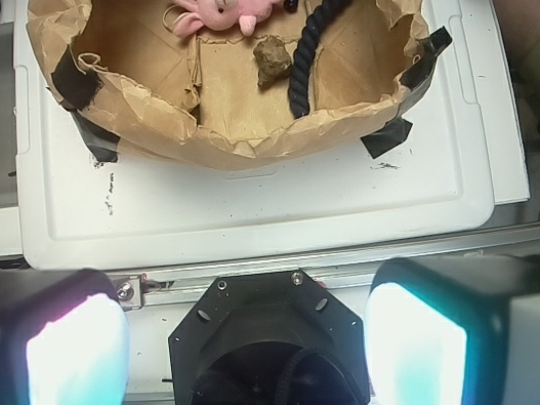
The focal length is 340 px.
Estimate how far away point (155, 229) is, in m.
0.28
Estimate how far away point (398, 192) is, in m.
0.28
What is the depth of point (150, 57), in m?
0.30
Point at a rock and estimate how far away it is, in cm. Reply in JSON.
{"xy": [272, 61], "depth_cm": 26.7}
